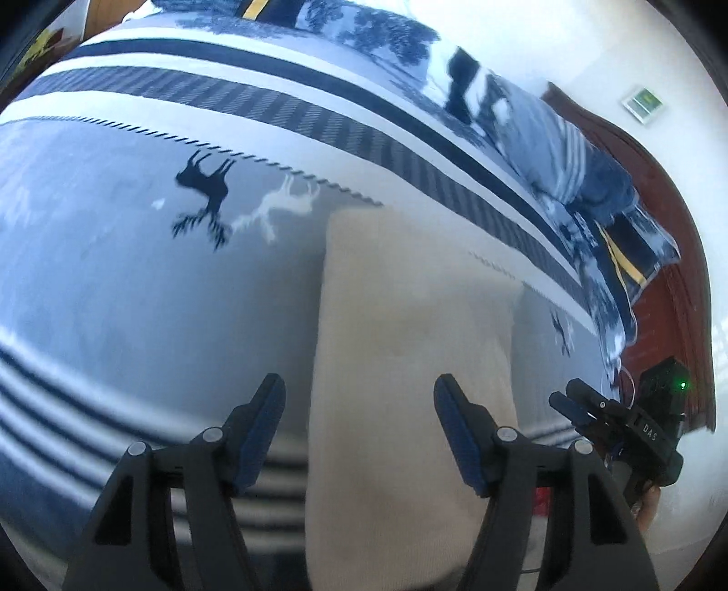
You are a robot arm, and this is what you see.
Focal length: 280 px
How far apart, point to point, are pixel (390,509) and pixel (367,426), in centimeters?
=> Straight line: 6.7 centimetres.
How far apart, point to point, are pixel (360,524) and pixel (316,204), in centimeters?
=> Straight line: 26.4 centimetres.
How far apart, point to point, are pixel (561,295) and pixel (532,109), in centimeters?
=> Straight line: 54.3 centimetres.
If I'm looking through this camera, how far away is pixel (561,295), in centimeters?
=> It's about 52.7 centimetres away.
